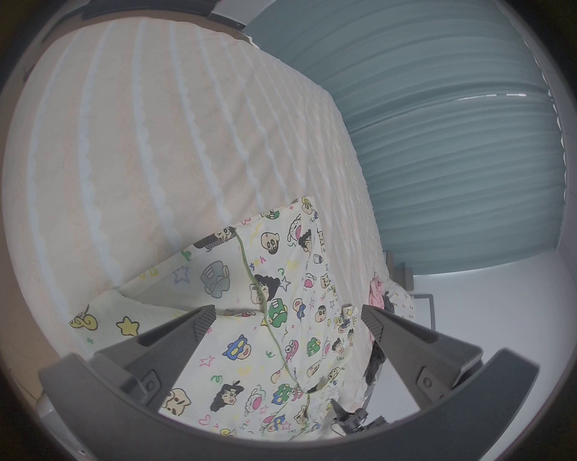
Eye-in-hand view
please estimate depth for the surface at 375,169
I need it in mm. 1186 millimetres
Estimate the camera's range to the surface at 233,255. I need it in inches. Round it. 8 inches
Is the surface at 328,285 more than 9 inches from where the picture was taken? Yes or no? Yes
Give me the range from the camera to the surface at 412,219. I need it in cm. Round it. 122 centimetres
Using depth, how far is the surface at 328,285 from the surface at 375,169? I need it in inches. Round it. 48 inches
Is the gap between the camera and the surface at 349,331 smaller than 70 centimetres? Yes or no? Yes
